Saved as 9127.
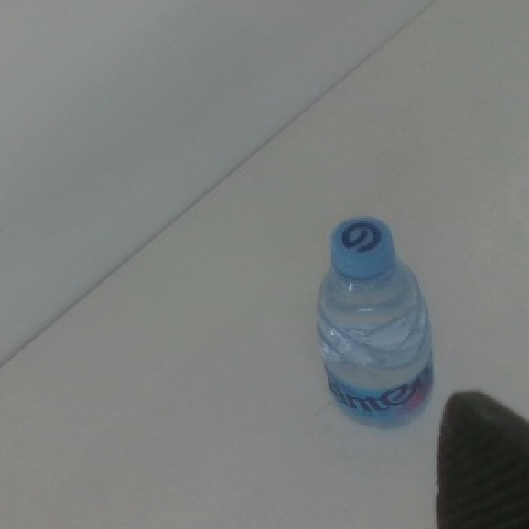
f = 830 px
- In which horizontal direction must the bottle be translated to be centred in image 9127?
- Left.
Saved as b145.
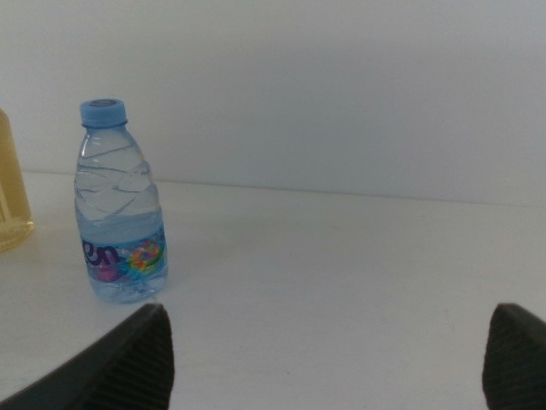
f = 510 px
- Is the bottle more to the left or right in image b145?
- Left.
